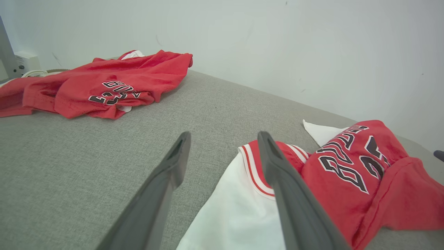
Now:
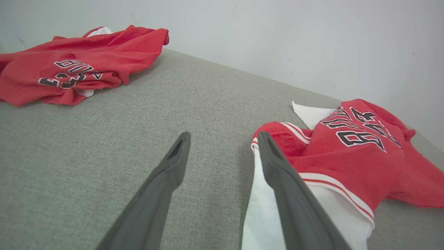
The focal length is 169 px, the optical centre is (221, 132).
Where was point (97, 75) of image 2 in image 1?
[136, 94]
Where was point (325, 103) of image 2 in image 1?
[335, 122]
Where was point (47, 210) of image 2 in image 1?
[97, 208]
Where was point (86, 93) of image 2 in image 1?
[125, 109]
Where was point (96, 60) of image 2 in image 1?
[135, 81]
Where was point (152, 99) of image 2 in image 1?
[180, 115]
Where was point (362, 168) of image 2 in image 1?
[369, 183]
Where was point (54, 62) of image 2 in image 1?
[102, 83]
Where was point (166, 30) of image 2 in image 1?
[191, 55]
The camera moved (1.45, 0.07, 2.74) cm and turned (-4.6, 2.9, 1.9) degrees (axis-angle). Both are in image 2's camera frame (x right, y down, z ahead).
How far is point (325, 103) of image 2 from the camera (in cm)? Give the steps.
Same point in image 1: (335, 122)
Lens distortion: small
With the camera's turn undone = (335, 122) rotated by (4.6, -2.9, -1.9) degrees = (323, 105)
Shift in x = 323 − 325 = -2 px, too small to triangulate
Depth ≈ 38.2 cm
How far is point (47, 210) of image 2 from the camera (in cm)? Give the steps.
Same point in image 1: (97, 208)
Lens distortion: too large to triangulate
Depth ≈ 12.0 cm
